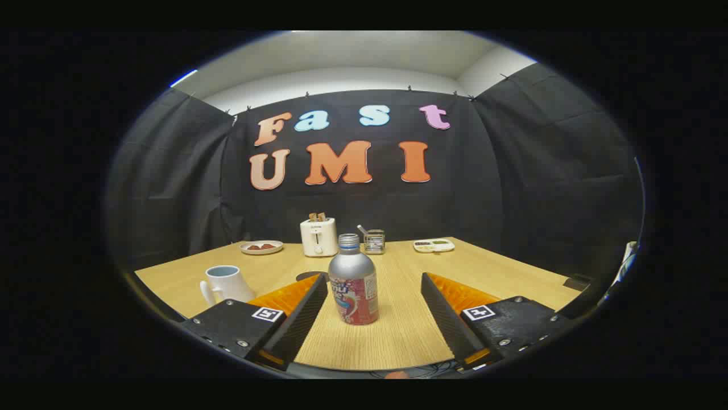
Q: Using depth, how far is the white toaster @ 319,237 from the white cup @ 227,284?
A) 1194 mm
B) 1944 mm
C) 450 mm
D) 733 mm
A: C
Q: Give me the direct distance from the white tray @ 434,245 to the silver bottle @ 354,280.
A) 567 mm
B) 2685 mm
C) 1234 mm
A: A
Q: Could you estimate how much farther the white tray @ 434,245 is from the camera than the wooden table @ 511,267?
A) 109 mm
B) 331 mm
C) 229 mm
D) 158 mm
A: B
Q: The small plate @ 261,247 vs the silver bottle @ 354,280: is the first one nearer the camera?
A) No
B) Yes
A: A
